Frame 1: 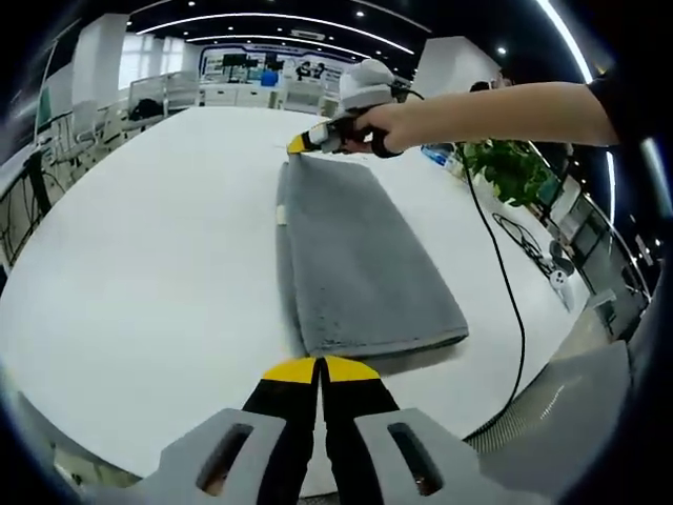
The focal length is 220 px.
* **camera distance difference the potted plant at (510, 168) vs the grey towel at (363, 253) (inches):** 11.9
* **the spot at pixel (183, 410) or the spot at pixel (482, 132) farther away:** spot at pixel (482, 132)
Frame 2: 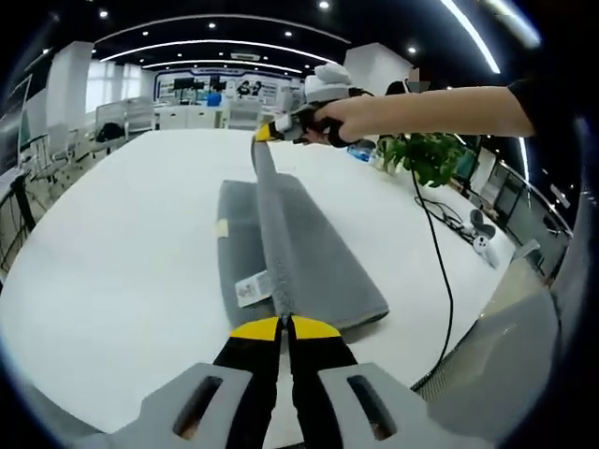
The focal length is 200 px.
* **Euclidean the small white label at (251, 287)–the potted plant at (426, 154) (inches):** 30.9
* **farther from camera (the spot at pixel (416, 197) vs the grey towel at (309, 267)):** spot at pixel (416, 197)
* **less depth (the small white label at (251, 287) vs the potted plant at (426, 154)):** small white label
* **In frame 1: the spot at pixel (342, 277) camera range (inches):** 7.8
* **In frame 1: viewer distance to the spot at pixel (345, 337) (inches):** 6.1
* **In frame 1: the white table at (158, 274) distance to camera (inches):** 6.6
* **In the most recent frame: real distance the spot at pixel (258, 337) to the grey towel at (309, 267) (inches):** 6.3
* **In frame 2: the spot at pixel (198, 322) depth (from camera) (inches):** 6.5
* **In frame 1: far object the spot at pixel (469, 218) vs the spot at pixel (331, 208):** spot at pixel (469, 218)
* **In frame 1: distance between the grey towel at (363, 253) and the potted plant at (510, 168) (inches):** 28.3
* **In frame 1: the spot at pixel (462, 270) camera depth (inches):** 11.9
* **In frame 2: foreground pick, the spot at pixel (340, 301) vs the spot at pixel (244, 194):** spot at pixel (340, 301)
